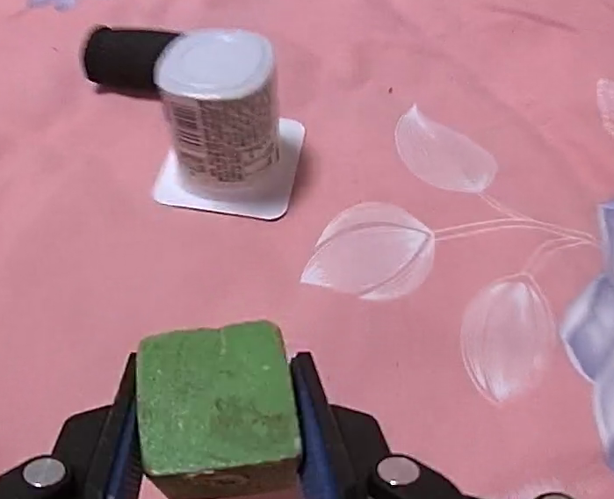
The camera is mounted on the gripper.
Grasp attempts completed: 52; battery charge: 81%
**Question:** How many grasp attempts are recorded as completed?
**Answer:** A total of 52 grasp attempts are recorded as completed.

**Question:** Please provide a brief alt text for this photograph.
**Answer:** Gripper holding an object above floral fabric

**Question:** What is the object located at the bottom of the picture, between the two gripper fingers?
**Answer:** It is a green block with a worn, slightly stained surface.

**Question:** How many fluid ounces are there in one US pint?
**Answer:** 16 fluid ounces

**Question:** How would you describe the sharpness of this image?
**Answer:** The image is somewhat soft, with slight blur on the objects towards the top.

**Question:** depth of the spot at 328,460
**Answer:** about 9 cm

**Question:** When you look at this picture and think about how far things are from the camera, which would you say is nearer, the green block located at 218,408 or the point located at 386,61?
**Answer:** the green block

